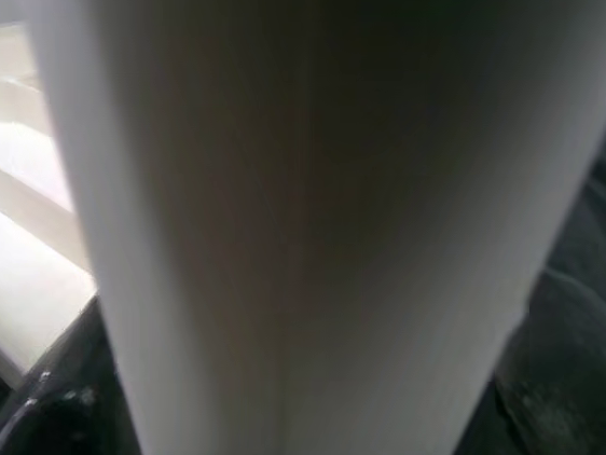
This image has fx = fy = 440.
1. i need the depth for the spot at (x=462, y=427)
about 6.5 centimeters
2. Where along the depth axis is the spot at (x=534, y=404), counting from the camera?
about 6.3 centimeters
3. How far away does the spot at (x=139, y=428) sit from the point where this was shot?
about 6.4 centimeters
